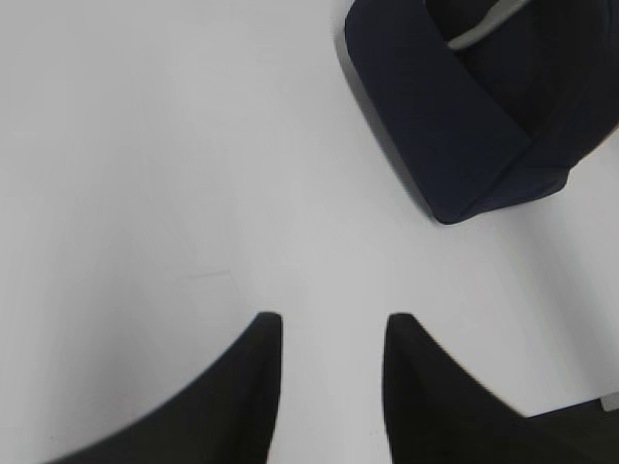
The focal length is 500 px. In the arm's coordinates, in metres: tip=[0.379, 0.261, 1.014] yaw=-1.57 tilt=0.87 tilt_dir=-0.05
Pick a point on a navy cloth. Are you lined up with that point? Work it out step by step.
Navy cloth: pixel (491, 120)
Where the gripper would land if lowered straight down: (308, 459)
Error right in the image ≈ 0.121 m
Error up in the image ≈ 0.213 m
Image right, in the arm's axes = (cos(yaw), sin(yaw)) = (cos(-1.57), sin(-1.57)) = (0.001, -1.000)
Image up, in the arm's axes = (-sin(yaw), cos(yaw)) = (1.000, 0.001)
Move = error right × image right + error up × image up = 0.121 × (0.001, -1.000) + 0.213 × (1.000, 0.001) = (0.213, -0.121) m
New position = tip + move = (0.379, 0.261) + (0.213, -0.121) = (0.592, 0.140) m
Distance to move = √(0.213² + (-0.121)²) = 0.245 m
Lined up (within 0.02 m)? 0.245 ≥ 0.02, so no
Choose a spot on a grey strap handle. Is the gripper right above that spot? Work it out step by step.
Grey strap handle: pixel (479, 33)
Where the gripper would land if lowered straight down: (308, 459)
Error right in the image ≈ 0.107 m
Error up in the image ≈ 0.260 m
Image right, in the arm's axes = (cos(yaw), sin(yaw)) = (cos(-1.57), sin(-1.57)) = (0.001, -1.000)
Image up, in the arm's axes = (-sin(yaw), cos(yaw)) = (1.000, 0.001)
Move = error right × image right + error up × image up = 0.107 × (0.001, -1.000) + 0.260 × (1.000, 0.001) = (0.260, -0.107) m
New position = tip + move = (0.379, 0.261) + (0.260, -0.107) = (0.639, 0.154) m
Distance to move = √(0.260² + (-0.107)²) = 0.281 m
Lined up (within 0.02 m)? 0.281 ≥ 0.02, so no
